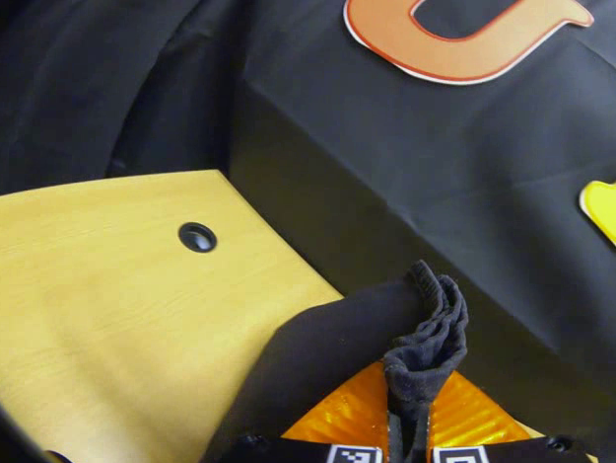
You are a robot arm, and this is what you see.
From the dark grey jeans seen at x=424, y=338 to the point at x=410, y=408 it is 1.5 inches.
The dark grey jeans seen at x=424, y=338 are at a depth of 4.7 inches.
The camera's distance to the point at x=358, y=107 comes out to 14.7 inches.
